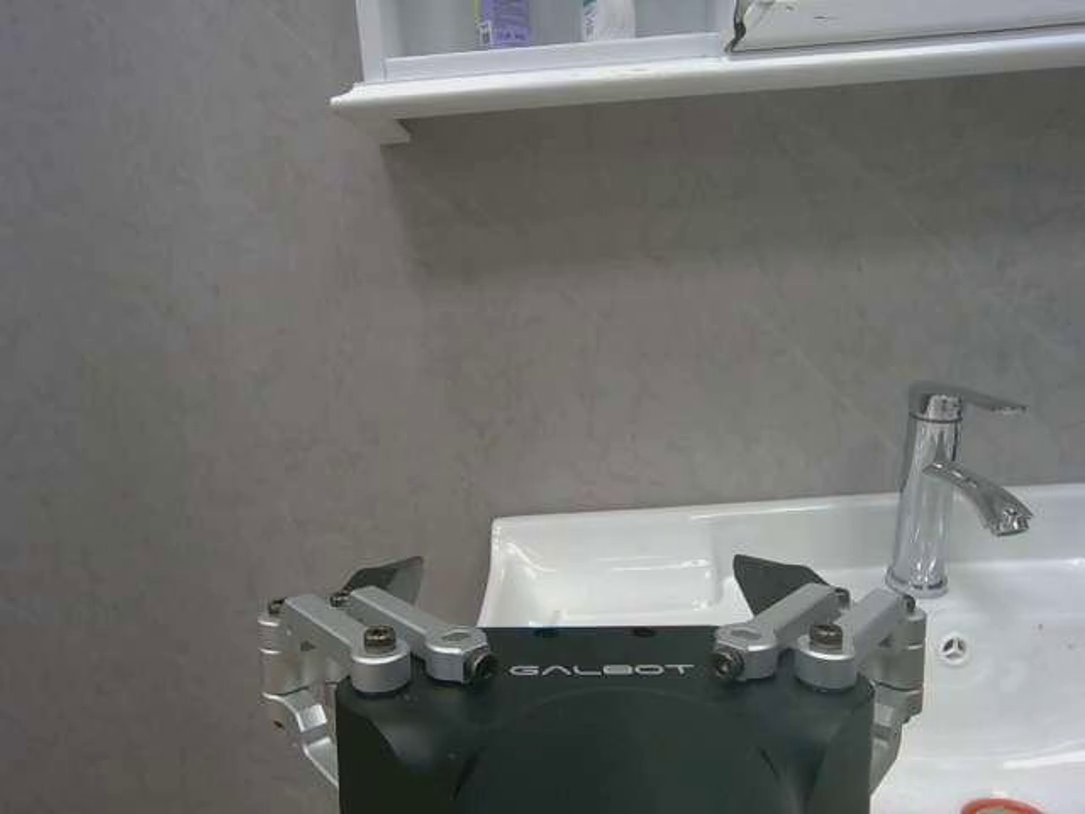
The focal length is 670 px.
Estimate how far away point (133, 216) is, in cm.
62.3
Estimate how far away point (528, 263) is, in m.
0.621
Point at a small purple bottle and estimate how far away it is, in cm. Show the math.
Location: (511, 34)
Edges: (476, 25), (529, 22)
Size in the image = sqrt((529 - 476)^2 + (25 - 22)^2) = 53 px
Real size: about 4.1 cm
Distance from the camera = focal length * real size / size in the image = 670 * 4.1 / 53 = 51.8 cm
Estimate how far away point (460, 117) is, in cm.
59.3
